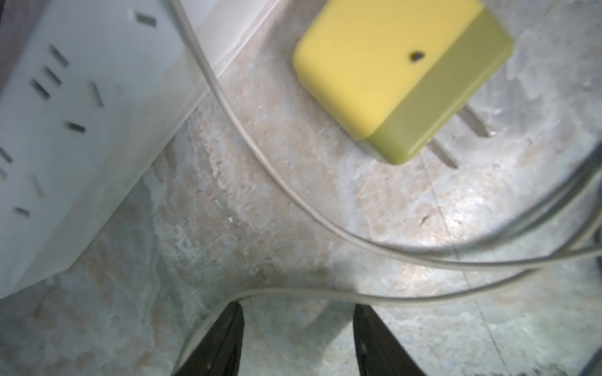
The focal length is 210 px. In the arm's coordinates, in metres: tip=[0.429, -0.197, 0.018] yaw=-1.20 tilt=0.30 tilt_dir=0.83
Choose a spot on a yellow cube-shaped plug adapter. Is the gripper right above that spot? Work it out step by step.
Yellow cube-shaped plug adapter: pixel (393, 61)
Going straight down, the gripper lands at: (299, 295)
Gap right in the image ≈ 0.031 m
Gap up in the image ≈ 0.090 m
Image right, in the arm's axes = (cos(yaw), sin(yaw)) = (cos(-1.20), sin(-1.20)) = (0.362, -0.932)
Image up, in the arm's axes = (-sin(yaw), cos(yaw)) = (0.932, 0.362)
Move = gap right · image right + gap up · image up = 0.031 · (0.362, -0.932) + 0.090 · (0.932, 0.362) = (0.095, 0.004) m
Goal = tip + move = (0.429, -0.197) + (0.095, 0.004) = (0.524, -0.193) m
Distance to move = √(0.095² + 0.004²) = 0.095 m
Lined up (within 0.02 m)? 0.095 ≥ 0.02, so no
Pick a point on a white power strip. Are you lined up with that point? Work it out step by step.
White power strip: pixel (105, 86)
Going straight down, the gripper lands at: (299, 295)
Gap right in the image ≈ -0.061 m
Gap up in the image ≈ 0.086 m
Image right, in the arm's axes = (cos(yaw), sin(yaw)) = (cos(-1.20), sin(-1.20)) = (0.362, -0.932)
Image up, in the arm's axes = (-sin(yaw), cos(yaw)) = (0.932, 0.362)
Move = gap right · image right + gap up · image up = -0.061 · (0.362, -0.932) + 0.086 · (0.932, 0.362) = (0.058, 0.088) m
Goal = tip + move = (0.429, -0.197) + (0.058, 0.088) = (0.487, -0.109) m
Distance to move = √(0.058² + 0.088²) = 0.105 m
Lined up (within 0.02 m)? 0.105 ≥ 0.02, so no
